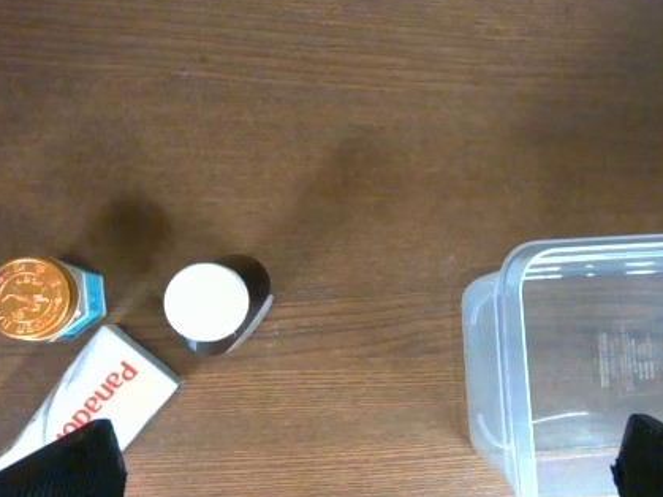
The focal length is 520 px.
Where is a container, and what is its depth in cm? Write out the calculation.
Position in the image: (45, 295)
Edges: (44, 258), (44, 341)
Size in pixels = 341 - 258 = 83 px
Real size ≈ 3.9 cm
Distance from the camera = focal length * real size / size in pixels = 520 * 3.9 / 83 = 24.4 cm
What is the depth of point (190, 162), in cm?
30.9
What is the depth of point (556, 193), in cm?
34.2
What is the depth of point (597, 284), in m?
0.339
